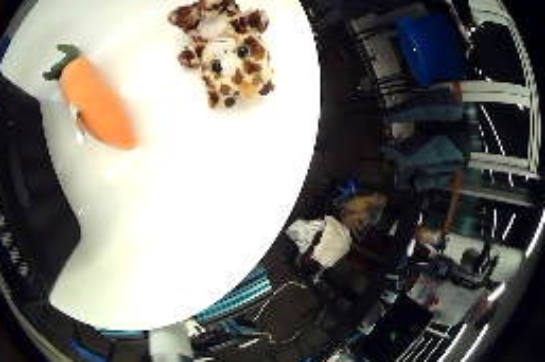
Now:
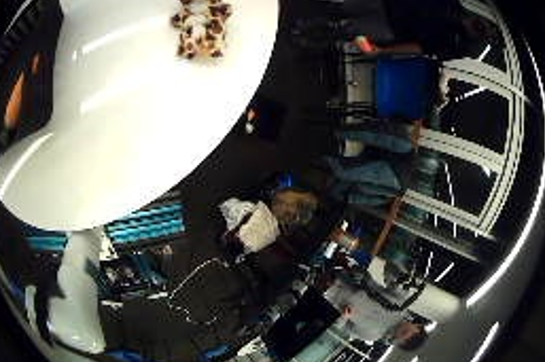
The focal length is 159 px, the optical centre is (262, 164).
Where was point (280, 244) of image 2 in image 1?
[354, 250]
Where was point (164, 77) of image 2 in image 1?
[205, 141]
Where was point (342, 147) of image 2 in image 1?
[389, 130]
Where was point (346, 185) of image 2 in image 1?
[410, 171]
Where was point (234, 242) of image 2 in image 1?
[309, 263]
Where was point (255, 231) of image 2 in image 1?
[329, 248]
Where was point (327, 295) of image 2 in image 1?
[413, 293]
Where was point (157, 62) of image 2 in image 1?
[189, 122]
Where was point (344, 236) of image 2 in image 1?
[426, 231]
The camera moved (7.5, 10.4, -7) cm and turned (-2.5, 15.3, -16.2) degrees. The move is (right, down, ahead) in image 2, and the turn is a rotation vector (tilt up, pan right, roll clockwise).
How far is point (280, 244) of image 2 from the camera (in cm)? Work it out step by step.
In image 1: (354, 250)
Lens distortion: too large to triangulate
Depth by eye ≈ 154.0 cm
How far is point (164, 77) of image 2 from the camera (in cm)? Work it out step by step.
In image 1: (205, 141)
Lens distortion: too large to triangulate
Depth by eye ≈ 26.0 cm
